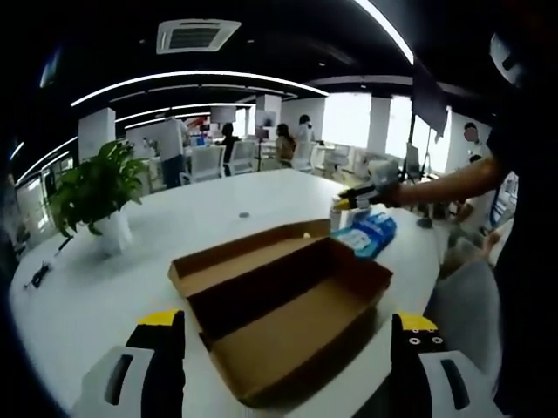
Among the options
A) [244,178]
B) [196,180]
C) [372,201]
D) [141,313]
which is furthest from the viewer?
[196,180]

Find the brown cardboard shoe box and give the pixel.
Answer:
(288, 313)

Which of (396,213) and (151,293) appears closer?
(151,293)

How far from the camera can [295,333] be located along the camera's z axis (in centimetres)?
26.6

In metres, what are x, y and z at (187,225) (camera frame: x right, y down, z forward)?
(-0.339, -0.007, 0.554)

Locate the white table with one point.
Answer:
(131, 270)

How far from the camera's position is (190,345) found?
223mm

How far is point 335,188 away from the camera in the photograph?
99.4 cm

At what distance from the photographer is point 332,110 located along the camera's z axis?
4.500 metres

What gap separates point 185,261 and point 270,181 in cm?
77.5

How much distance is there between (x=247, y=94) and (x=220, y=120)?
3.825 metres

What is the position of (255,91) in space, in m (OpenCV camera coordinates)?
(-1.124, -4.548, 4.824)

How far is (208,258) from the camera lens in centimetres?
37.2

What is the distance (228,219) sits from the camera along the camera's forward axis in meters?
0.611

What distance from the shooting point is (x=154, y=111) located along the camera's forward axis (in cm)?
400.2

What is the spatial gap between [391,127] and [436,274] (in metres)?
4.636

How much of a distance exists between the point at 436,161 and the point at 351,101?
2.777 meters

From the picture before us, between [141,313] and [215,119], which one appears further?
[215,119]

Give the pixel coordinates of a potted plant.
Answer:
(91, 196)

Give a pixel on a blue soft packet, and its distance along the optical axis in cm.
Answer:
(366, 233), 50.3 cm

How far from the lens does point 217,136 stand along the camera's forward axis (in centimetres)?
300.9
